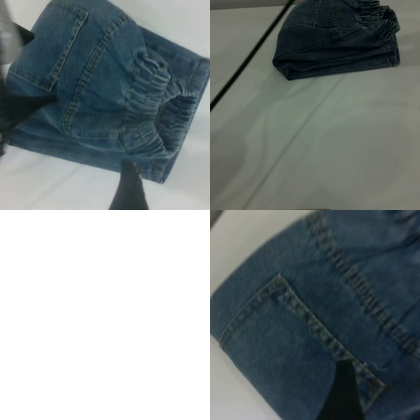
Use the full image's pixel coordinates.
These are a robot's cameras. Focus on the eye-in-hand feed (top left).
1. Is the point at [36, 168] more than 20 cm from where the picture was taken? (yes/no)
Yes
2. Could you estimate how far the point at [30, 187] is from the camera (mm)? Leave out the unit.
401
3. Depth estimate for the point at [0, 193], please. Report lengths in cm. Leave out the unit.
41.4
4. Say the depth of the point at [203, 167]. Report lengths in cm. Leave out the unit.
36.5
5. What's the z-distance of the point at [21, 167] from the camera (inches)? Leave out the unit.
16.1
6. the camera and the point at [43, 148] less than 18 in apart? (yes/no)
Yes
